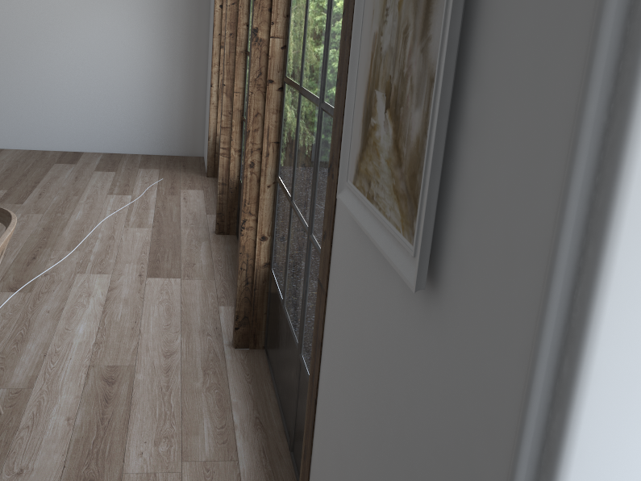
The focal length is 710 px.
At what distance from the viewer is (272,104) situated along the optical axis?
304 centimetres

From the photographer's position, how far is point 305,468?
1.58 meters

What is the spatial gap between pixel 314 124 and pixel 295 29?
63cm

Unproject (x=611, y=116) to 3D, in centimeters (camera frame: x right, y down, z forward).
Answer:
(21, -9, 53)

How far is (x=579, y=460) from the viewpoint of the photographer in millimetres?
604

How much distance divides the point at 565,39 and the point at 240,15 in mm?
4266

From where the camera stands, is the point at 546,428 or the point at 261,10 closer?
the point at 546,428

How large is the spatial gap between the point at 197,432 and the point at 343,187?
1.75 meters

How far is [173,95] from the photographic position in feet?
24.0

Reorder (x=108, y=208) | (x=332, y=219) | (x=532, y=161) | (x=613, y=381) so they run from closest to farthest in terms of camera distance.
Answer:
(x=613, y=381), (x=532, y=161), (x=332, y=219), (x=108, y=208)

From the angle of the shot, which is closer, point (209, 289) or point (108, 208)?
point (209, 289)

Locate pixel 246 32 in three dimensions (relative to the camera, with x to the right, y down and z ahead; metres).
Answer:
(-0.49, -1.37, 4.63)

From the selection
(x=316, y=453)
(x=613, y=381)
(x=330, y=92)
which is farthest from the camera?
(x=330, y=92)

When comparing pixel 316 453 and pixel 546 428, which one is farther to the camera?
pixel 316 453

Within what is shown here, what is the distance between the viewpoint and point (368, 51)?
1.09 metres

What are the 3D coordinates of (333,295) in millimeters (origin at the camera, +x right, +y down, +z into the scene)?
(24, 105, 1374)

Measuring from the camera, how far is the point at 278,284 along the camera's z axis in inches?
119

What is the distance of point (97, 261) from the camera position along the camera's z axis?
431cm

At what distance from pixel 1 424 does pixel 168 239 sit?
234cm

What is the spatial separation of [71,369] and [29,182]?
3.39 meters

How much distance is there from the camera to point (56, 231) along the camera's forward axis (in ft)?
15.7

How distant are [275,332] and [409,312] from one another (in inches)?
86.2

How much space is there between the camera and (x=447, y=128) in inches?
32.5
